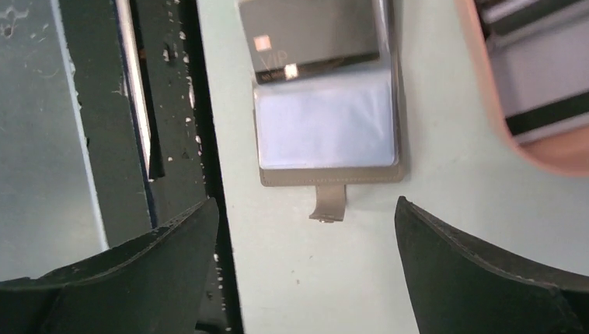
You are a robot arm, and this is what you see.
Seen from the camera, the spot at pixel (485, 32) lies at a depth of 17.3 centimetres.
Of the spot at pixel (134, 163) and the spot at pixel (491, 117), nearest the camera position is the spot at pixel (491, 117).
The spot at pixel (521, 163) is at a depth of 19.9 centimetres.
